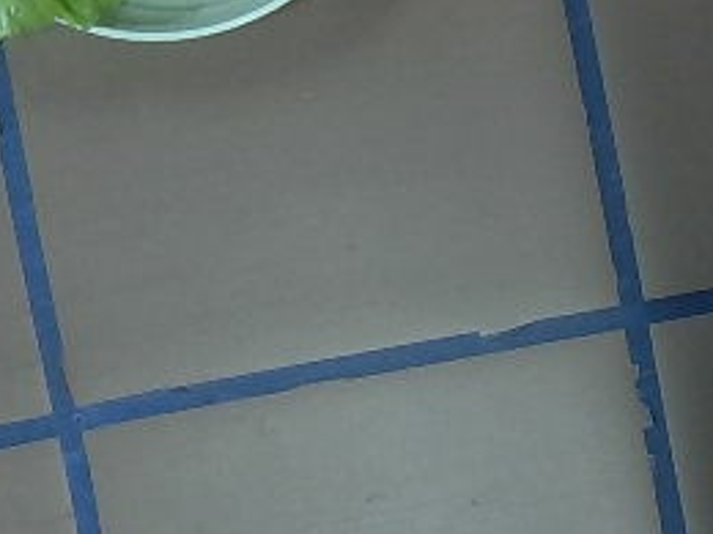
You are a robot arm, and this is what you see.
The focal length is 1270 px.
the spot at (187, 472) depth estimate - 0.557 m
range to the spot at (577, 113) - 0.515 m
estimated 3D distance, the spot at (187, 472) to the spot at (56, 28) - 0.195 m
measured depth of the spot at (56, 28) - 0.556 m
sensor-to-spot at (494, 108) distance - 0.521 m
